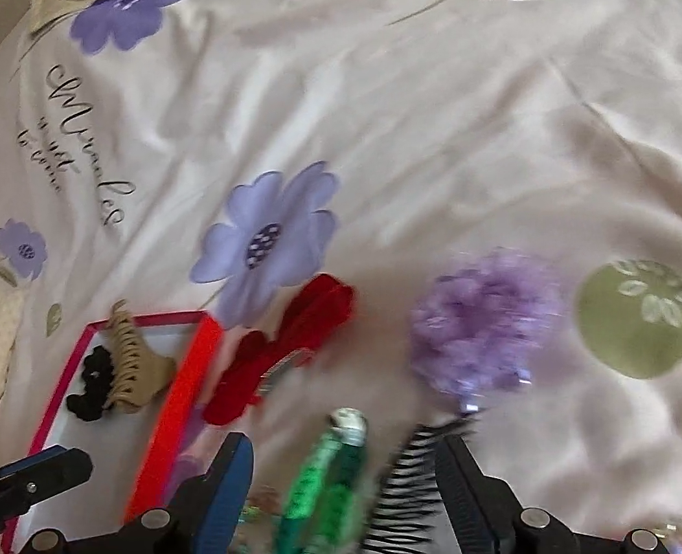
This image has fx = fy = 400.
The picture puts the spot at column 232, row 270 at a depth of 14.3 inches.
From the lens, the spot at column 109, row 49 is about 14.6 inches away.
The range from the camera to the spot at column 526, row 268 is 7.0 inches.
The spot at column 28, row 279 sits 23.9 inches from the camera.
Measured from the camera, the farther of the spot at column 13, row 369 and the spot at column 518, row 462 is the spot at column 13, row 369.
Looking through the camera, the spot at column 595, row 550 is about 2.3 inches away.
The spot at column 13, row 369 and the spot at column 526, row 268 sit about 28.5 inches from each other.
